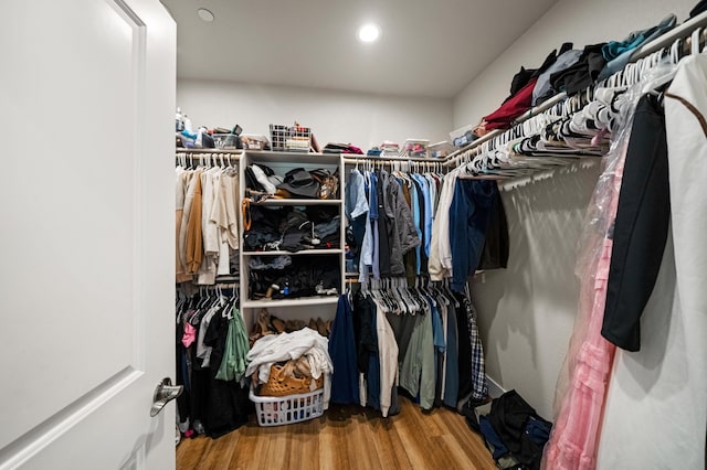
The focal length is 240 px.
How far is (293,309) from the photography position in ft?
7.16

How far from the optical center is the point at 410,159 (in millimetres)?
2020

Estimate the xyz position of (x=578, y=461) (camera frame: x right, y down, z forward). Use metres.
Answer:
(0.70, 0.71, 0.76)

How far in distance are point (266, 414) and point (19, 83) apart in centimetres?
192

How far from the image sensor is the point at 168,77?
2.37ft

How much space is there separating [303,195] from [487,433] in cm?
200

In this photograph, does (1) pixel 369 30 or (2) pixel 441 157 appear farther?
(2) pixel 441 157

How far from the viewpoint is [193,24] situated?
1.54 meters

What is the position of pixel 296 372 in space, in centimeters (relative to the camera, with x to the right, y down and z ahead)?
(-39, 93, 165)

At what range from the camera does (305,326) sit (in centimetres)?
211

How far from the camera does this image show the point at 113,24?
1.80 feet

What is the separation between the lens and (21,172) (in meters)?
0.40

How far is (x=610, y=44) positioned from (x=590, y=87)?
6.4 inches

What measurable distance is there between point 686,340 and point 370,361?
150cm

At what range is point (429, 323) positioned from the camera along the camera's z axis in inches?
71.6

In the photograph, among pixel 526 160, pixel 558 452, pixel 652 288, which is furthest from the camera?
pixel 526 160

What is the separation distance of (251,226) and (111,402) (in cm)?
142

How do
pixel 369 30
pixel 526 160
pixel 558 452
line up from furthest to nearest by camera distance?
1. pixel 369 30
2. pixel 526 160
3. pixel 558 452

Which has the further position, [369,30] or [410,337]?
[410,337]

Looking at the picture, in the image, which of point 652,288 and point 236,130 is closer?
point 652,288

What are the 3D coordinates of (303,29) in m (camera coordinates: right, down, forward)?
(-0.33, -1.34, 1.58)

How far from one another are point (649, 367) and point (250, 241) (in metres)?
1.94

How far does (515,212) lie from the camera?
1706 millimetres
